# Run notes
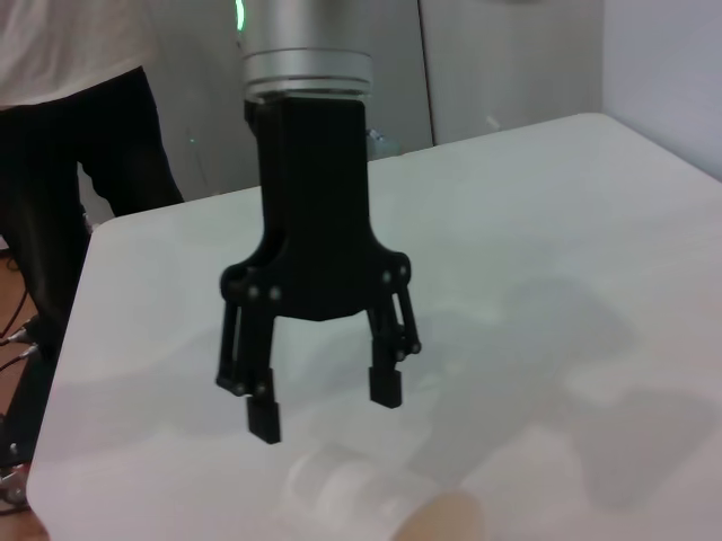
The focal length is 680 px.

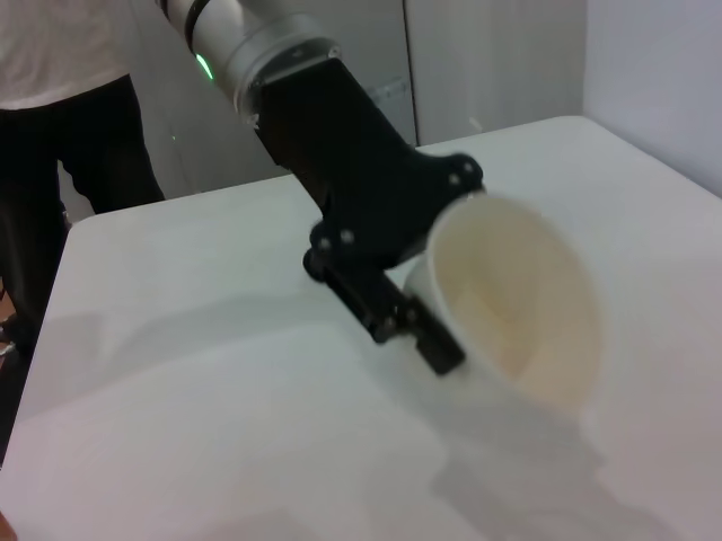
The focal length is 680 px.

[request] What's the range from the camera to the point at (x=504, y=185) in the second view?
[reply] roughly 71.1 centimetres
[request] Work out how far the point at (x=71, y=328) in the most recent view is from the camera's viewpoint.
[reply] roughly 57.2 centimetres
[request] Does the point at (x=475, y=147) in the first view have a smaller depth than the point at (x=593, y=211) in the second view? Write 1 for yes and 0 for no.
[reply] 0
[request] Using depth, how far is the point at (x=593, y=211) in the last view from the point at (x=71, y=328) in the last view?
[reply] roughly 47.6 centimetres
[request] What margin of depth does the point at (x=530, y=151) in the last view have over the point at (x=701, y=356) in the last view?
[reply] roughly 31.0 centimetres
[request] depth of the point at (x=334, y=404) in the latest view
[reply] roughly 46.2 centimetres
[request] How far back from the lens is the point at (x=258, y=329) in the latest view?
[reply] roughly 54.2 centimetres
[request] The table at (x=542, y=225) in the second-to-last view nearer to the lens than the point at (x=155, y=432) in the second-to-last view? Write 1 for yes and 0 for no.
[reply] 0
